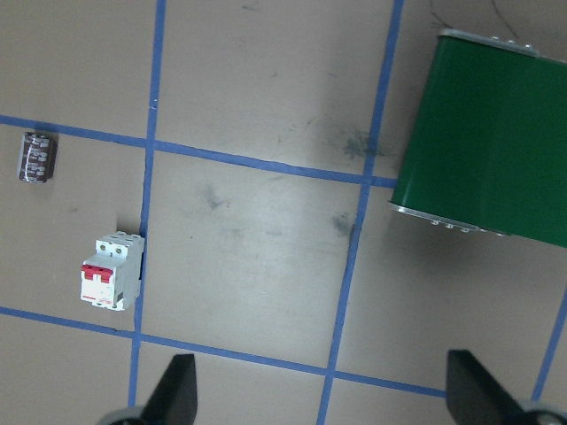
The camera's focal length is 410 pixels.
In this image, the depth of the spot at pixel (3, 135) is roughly 0.47 m.
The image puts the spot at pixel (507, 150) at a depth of 0.36 m.
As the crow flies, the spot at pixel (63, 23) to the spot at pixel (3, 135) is 0.15 m.
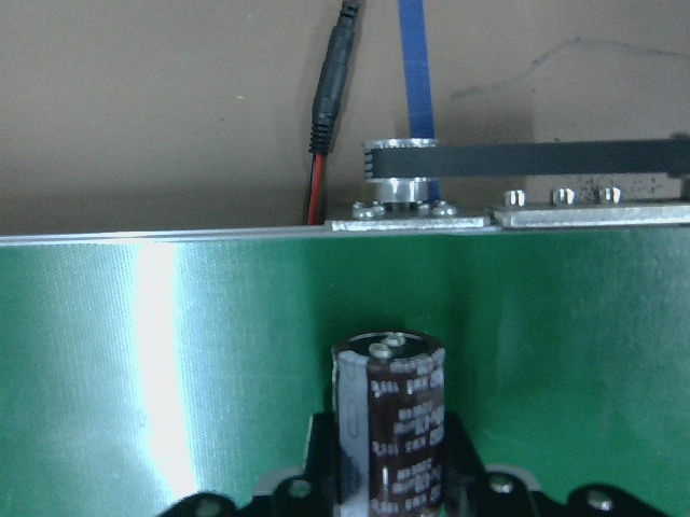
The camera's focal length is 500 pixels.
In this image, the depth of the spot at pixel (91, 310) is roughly 0.16 m.
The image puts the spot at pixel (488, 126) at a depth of 0.21 m.
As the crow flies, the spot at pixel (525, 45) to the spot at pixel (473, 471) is 0.17 m.
